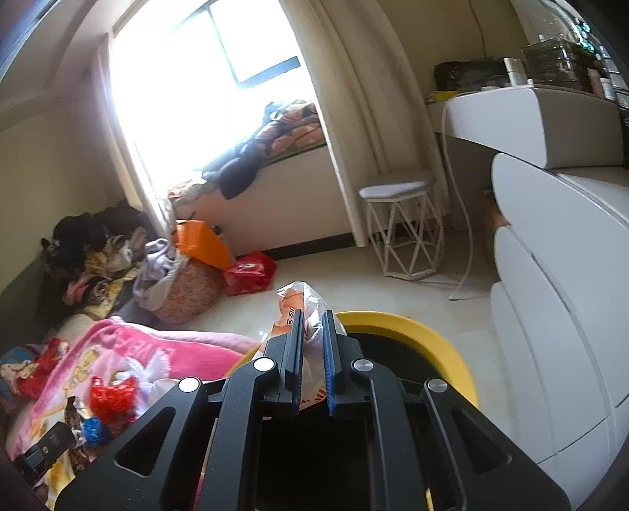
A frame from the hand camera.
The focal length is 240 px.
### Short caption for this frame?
Gripper holding wrapper over a bin

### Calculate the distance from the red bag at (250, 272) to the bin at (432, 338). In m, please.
Approx. 1.38 m.

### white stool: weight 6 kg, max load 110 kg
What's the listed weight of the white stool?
6 kg

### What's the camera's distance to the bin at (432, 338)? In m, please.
Approx. 0.21 m.

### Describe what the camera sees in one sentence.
A black gripper holds a crumpled plastic wrapper over a yellow-rimmed black bin in a cluttered room, with a pink blanket and piles of clothes on the left and white drawers on the right.

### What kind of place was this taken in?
A cluttered, bedroom-like room with a pale floor and a bright curtained window.

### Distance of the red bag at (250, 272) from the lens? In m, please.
Approx. 1.48 m.

